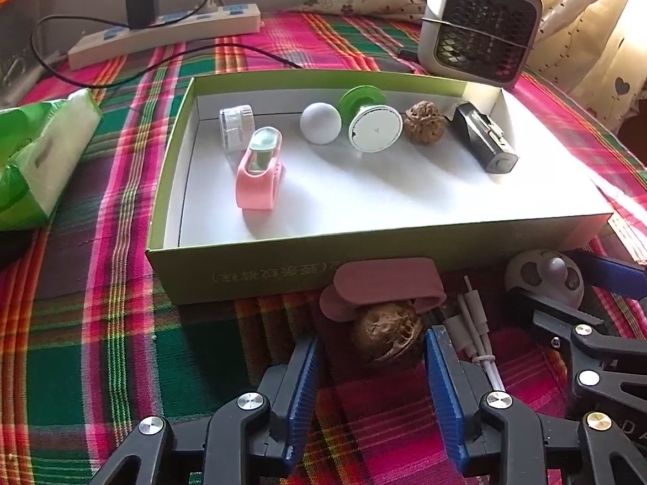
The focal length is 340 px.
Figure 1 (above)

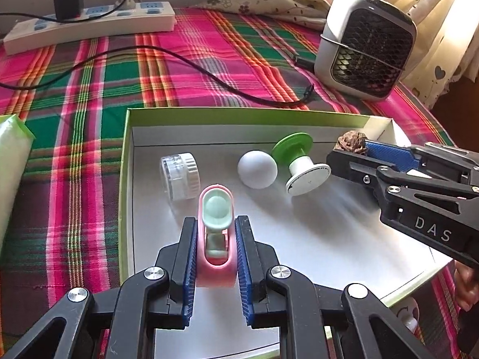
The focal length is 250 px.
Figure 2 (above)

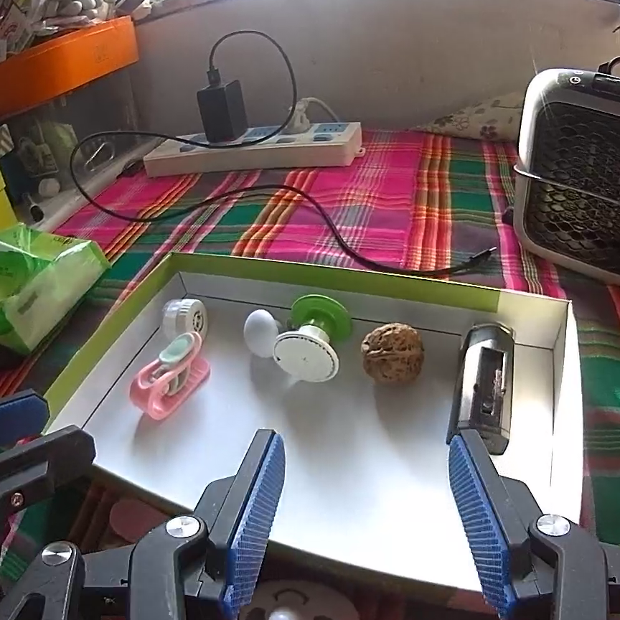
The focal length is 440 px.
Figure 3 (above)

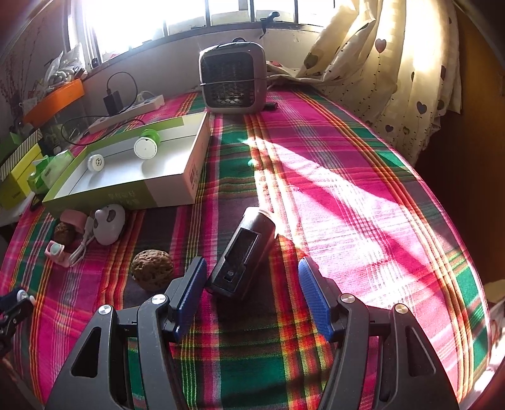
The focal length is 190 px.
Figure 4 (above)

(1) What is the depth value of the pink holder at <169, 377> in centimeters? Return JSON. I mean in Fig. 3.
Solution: {"result_cm": 20.5}
